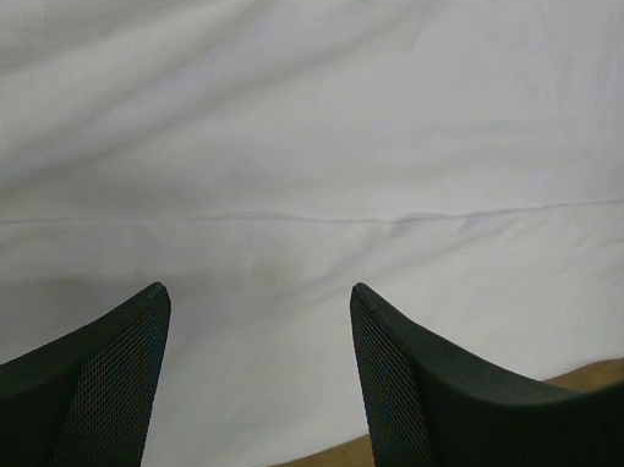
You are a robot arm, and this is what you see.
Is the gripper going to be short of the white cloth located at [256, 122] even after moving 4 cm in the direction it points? yes
